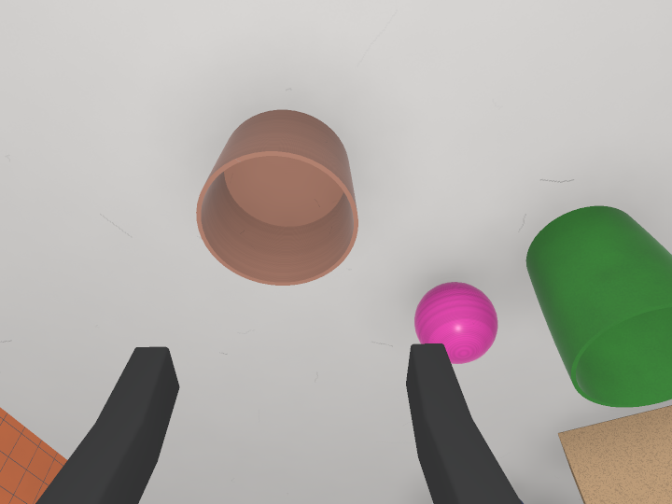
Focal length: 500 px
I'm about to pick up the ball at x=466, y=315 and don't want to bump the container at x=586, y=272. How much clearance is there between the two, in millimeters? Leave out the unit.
21
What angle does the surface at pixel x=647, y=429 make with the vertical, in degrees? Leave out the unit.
0
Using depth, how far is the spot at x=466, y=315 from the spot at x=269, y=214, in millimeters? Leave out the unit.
108
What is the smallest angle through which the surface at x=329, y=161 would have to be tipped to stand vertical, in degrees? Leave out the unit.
3
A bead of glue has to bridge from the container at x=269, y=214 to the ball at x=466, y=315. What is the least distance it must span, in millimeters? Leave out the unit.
64
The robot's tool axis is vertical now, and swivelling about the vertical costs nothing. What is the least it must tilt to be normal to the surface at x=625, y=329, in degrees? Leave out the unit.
87
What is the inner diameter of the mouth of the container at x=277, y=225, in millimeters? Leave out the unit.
60
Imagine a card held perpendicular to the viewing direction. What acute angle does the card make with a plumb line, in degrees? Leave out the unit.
53
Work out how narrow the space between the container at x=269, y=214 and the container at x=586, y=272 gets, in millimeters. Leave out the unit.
96
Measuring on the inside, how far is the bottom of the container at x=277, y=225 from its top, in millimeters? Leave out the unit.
40
